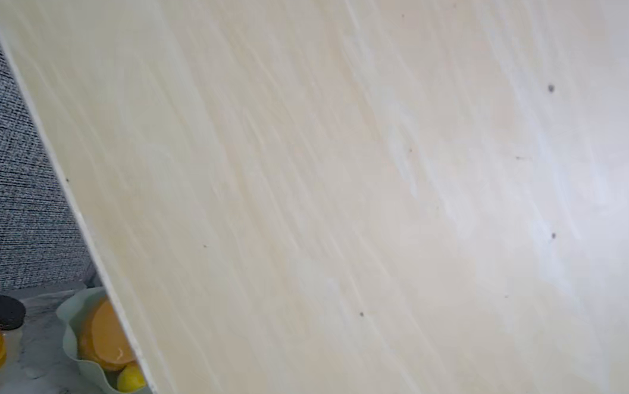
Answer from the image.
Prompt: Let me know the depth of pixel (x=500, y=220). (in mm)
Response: 156 mm or so.

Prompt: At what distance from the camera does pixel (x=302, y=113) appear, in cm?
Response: I'd estimate 14.4 cm.

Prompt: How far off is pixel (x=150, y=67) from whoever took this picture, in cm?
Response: Somewhere near 13.8 cm.

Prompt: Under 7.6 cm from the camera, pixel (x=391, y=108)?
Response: nope

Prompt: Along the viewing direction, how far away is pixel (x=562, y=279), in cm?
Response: It's about 16.2 cm away.

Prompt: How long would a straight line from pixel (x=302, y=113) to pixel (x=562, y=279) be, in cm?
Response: Just about 11.4 cm.

